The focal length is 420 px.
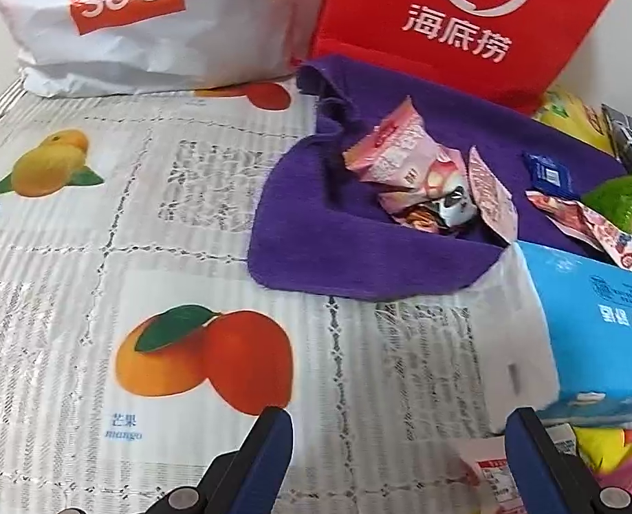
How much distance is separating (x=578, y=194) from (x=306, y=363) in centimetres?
32.4

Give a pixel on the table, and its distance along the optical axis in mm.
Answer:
(62, 270), 197 mm

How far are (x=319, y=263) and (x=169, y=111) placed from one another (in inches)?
7.37

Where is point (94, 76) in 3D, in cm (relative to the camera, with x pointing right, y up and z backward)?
(-18.5, 14.8, -28.8)

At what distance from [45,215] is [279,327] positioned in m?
0.160

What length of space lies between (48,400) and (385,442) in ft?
0.510

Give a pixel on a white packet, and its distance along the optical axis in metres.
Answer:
(503, 510), 0.139 metres

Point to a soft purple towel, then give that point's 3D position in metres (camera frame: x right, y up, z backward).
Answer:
(324,235), at (0.004, 0.010, -0.205)

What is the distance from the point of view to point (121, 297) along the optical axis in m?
0.194

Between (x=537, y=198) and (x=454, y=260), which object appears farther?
(x=537, y=198)

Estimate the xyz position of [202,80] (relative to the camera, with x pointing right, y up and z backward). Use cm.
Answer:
(-9.8, 14.5, -32.0)

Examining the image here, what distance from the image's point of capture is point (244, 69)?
0.330m

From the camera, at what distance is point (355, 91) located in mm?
347

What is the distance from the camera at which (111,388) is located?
16.5cm

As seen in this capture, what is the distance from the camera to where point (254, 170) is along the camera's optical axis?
0.902 ft

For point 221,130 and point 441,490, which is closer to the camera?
point 441,490

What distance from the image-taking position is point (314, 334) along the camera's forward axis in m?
0.204

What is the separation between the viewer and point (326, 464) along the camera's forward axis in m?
0.162

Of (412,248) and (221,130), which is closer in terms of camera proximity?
(412,248)

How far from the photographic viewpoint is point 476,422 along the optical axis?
0.187 metres
